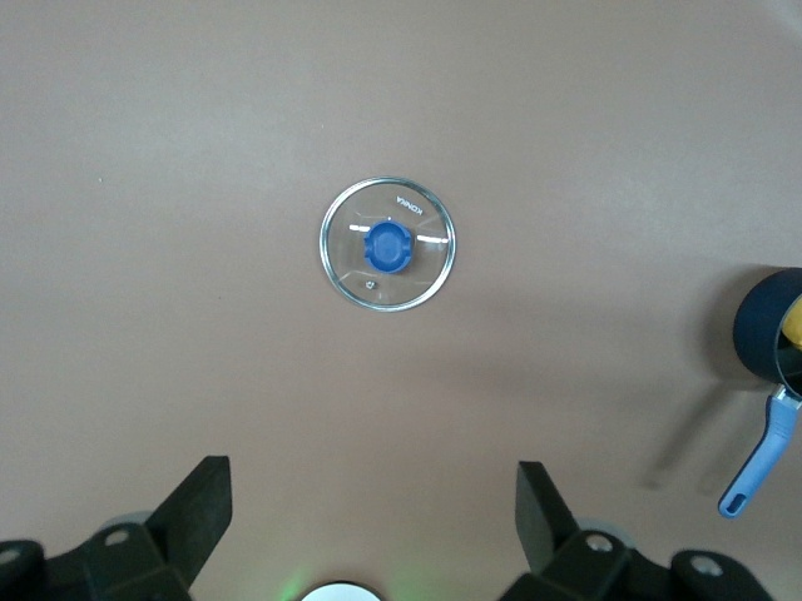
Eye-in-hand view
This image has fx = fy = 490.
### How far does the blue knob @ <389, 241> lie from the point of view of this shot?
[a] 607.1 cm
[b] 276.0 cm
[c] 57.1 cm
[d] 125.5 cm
c

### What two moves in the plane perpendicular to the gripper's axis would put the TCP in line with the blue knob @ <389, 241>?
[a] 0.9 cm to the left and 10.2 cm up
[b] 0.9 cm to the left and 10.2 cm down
a

